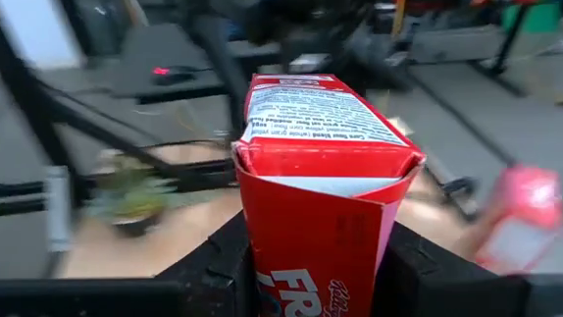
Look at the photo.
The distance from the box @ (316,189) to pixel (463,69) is 156.5 in.
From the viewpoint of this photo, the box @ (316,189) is 2.3 in away.
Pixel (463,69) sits 133.7 in from the camera.
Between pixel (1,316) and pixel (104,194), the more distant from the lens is pixel (104,194).
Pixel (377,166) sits 2.4 in from the camera.
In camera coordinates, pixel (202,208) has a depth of 25.4 in.
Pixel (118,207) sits 21.8 in from the camera.
